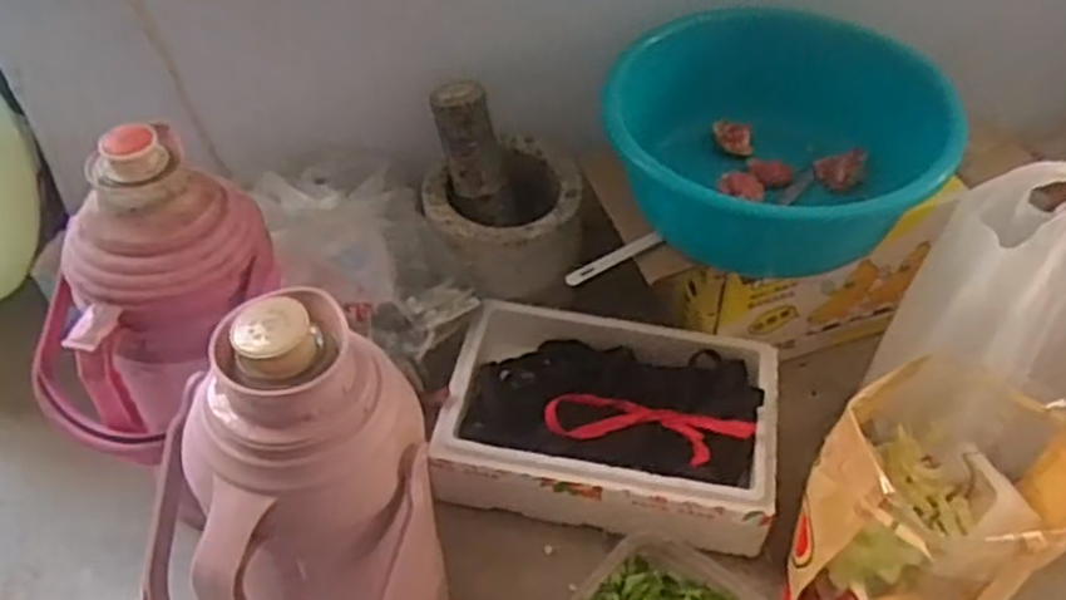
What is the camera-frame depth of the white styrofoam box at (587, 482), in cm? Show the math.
Edge pixels: (440, 409), (776, 469)
Actual size parallel to the image plane ≈ 33.0 cm
Size in pixels = √((776 − 440)² + (469 − 409)²) = 341 px
Focal length ≈ 920 px
Depth = focal length × actual size ÷ size in pixels = 920 × 33.0 ÷ 341 = 89.0 cm
